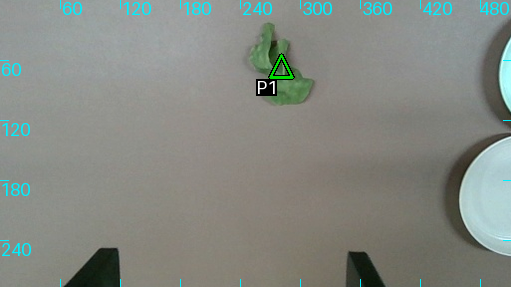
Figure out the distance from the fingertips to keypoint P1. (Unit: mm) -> 435 mm
